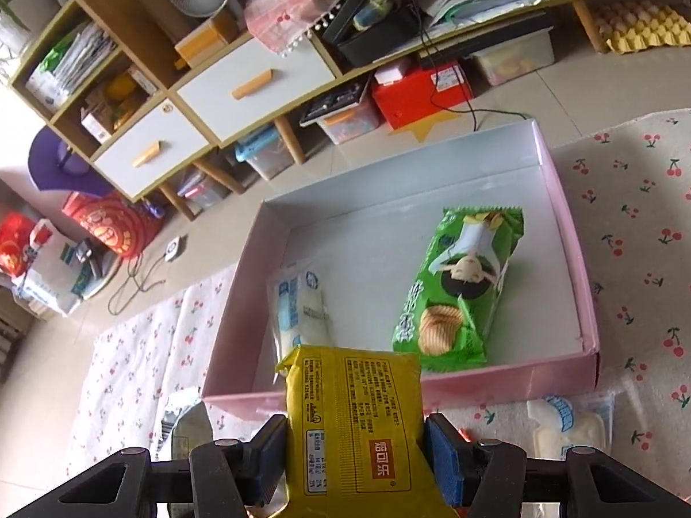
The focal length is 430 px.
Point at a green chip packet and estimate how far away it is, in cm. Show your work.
Location: (448, 311)
Edge pixels: (418, 272), (499, 296)
Span in pixels = sqrt((499 - 418)^2 + (296 - 272)^2) = 84 px
Actual span: about 4.7 cm
Depth = focal length * actual span / span in pixels = 430 * 4.7 / 84 = 24.1 cm
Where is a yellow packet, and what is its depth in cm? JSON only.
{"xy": [358, 472], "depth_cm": 11.1}
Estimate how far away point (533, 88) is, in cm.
82.8
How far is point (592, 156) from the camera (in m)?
0.28
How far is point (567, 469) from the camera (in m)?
0.08
